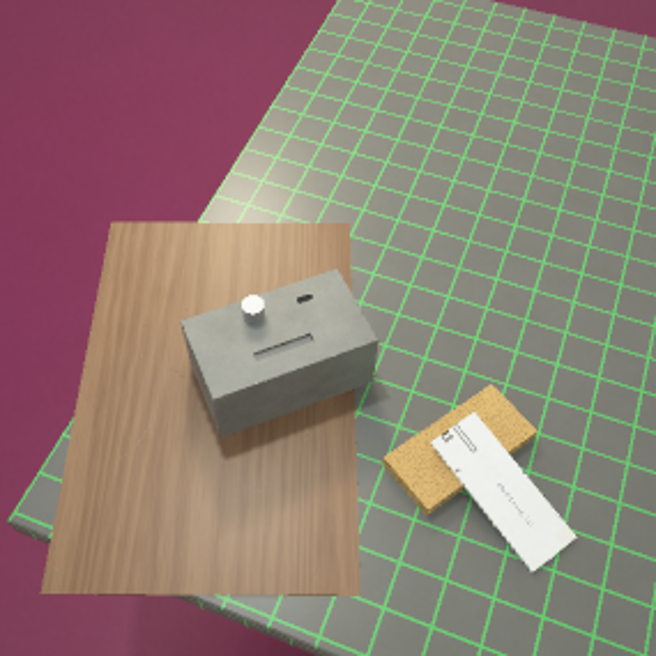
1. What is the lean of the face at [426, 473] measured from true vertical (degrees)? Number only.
90
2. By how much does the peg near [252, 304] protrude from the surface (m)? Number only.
0.018
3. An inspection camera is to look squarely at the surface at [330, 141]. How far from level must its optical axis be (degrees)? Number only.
90
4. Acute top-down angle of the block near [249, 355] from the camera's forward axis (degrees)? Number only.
65
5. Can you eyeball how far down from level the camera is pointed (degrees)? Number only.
55
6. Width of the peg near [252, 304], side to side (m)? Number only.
0.021
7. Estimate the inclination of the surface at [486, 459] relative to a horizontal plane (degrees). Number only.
9
